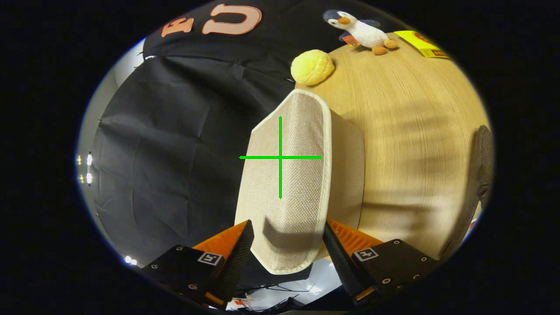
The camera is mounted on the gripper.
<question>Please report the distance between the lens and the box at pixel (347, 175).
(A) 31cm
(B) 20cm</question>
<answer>(B) 20cm</answer>
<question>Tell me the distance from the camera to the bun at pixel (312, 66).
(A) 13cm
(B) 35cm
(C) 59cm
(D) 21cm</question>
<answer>(B) 35cm</answer>
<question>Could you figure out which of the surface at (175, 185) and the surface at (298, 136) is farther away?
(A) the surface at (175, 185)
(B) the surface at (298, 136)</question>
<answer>(A) the surface at (175, 185)</answer>
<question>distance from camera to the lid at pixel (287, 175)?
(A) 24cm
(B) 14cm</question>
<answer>(B) 14cm</answer>
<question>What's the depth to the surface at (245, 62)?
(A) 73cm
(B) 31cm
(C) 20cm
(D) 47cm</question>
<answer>(A) 73cm</answer>
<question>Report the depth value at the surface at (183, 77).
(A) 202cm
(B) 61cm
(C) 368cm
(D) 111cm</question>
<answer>(B) 61cm</answer>
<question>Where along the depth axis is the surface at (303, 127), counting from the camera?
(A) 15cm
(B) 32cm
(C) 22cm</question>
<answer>(A) 15cm</answer>
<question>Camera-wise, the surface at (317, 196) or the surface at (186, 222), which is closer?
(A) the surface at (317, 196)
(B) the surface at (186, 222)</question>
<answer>(A) the surface at (317, 196)</answer>
